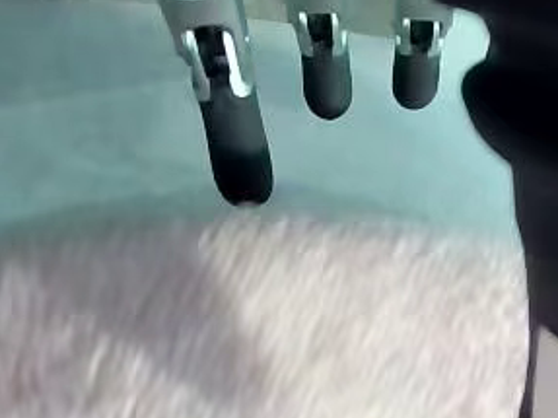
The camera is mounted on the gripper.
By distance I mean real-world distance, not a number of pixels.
straight-line distance point [471, 78] to point [522, 51] ... 0.012 m.
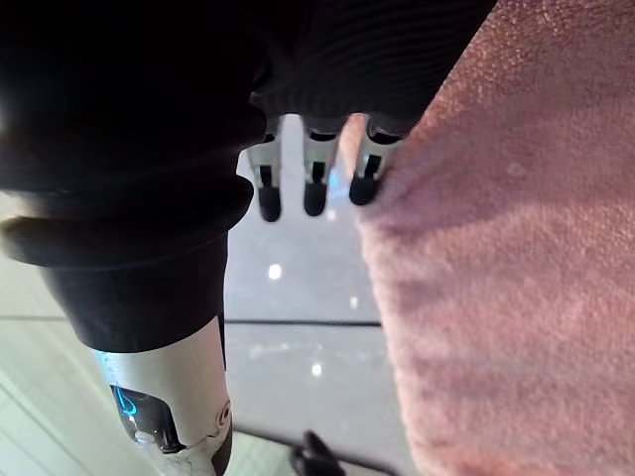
straight-line distance point [559, 313] to point [585, 307] ... 0.013 m.
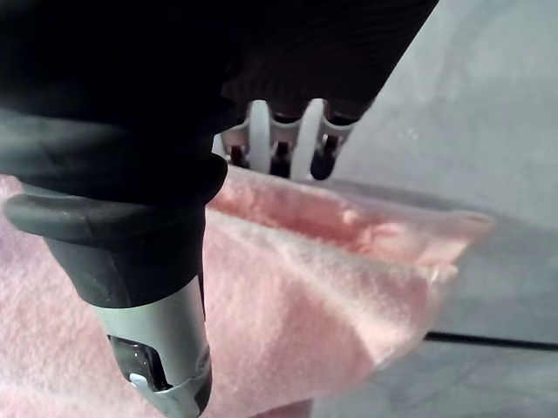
straight-line distance point [520, 84] to point [286, 91] ... 0.185 m.
